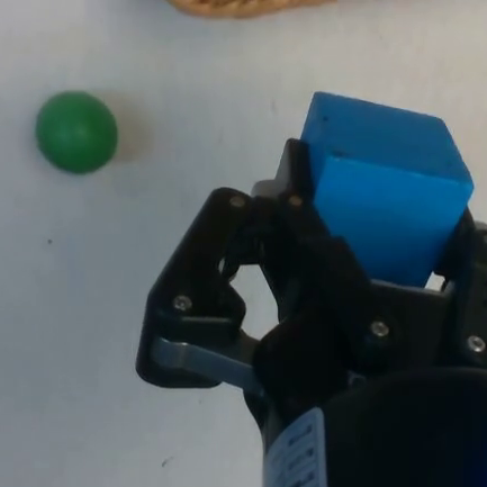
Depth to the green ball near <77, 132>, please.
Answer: 36.5 cm
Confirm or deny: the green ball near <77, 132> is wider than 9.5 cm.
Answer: No
